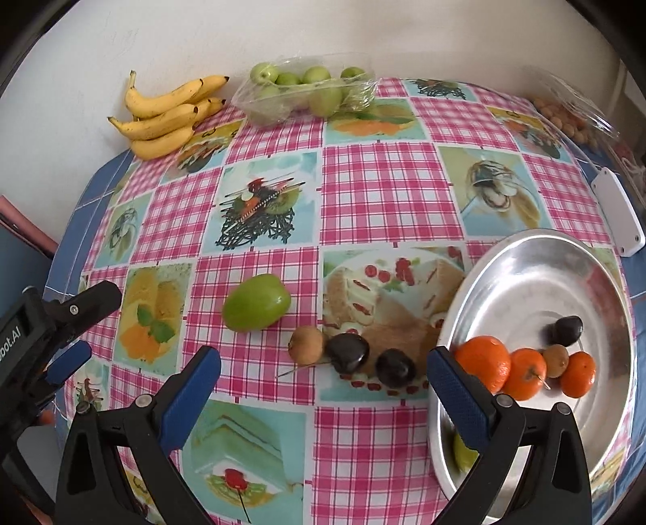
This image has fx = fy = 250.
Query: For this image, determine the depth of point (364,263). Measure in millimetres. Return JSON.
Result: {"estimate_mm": 191}
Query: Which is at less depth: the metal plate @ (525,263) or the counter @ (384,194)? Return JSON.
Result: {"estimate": "metal plate"}
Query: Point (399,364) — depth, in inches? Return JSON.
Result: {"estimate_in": 5.5}
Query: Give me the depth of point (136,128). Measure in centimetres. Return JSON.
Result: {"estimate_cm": 28.2}
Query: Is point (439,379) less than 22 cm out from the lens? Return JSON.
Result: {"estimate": true}
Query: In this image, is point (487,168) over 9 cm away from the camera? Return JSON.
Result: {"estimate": true}
